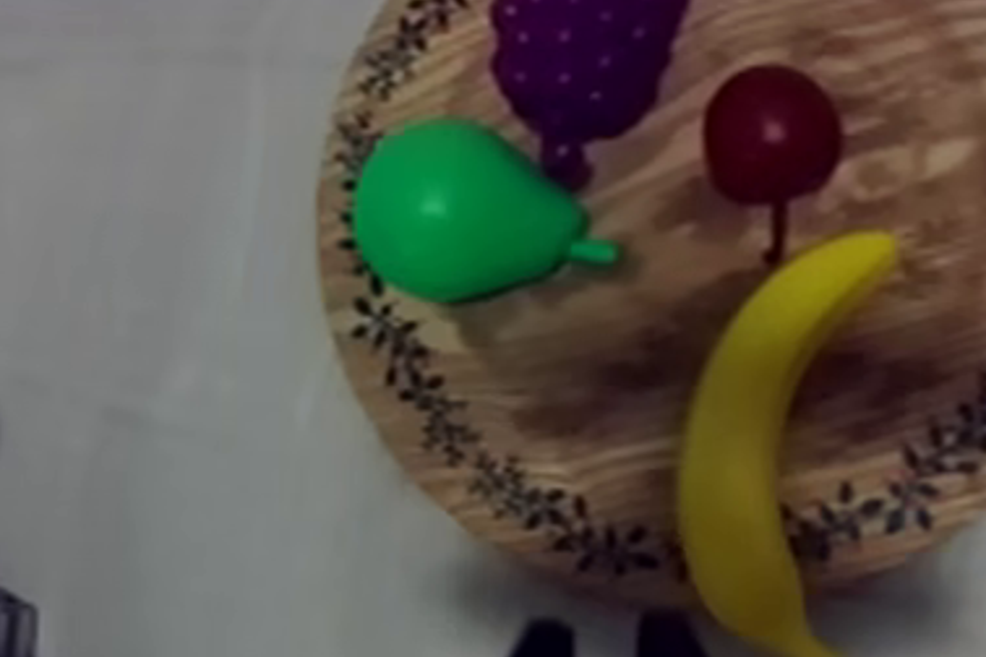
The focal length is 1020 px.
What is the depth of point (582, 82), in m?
0.32
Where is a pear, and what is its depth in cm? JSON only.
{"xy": [452, 212], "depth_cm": 32.2}
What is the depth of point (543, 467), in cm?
35.9
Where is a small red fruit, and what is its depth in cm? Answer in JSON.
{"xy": [773, 131], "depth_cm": 31.2}
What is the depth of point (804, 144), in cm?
31.5
